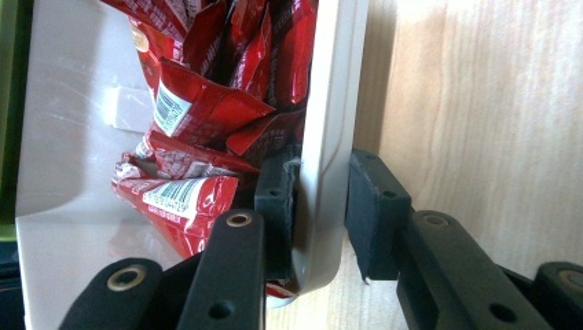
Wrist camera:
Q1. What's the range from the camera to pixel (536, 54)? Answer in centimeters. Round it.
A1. Roughly 9cm.

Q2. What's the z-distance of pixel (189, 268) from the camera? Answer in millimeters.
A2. Roughly 68mm from the viewpoint.

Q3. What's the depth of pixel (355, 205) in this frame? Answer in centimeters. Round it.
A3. 9cm or so.

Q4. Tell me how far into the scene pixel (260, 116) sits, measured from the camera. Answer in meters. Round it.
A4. About 0.10m.

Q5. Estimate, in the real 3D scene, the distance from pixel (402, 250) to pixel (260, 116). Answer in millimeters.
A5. Best guess: 57mm.

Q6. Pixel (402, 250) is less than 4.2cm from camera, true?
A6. Nope.

